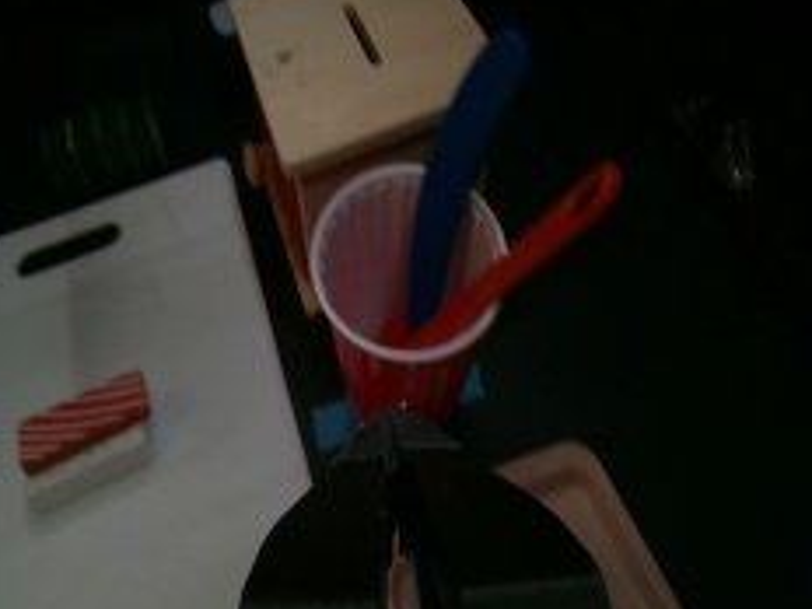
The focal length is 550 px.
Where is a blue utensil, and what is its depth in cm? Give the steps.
Position in the image: (463, 134)
Opposite edges: (424, 166), (469, 183)
Size in the image = sqrt((469 - 424)**2 + (183 - 166)**2) = 48 px
Physical size ~ 2.6 cm
Depth = focal length * physical size / size in the image = 550 * 2.6 / 48 = 29.8 cm
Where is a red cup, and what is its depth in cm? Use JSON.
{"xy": [358, 253], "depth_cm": 32.4}
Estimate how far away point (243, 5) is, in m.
0.395
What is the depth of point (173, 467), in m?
0.353
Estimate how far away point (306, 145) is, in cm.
32.3
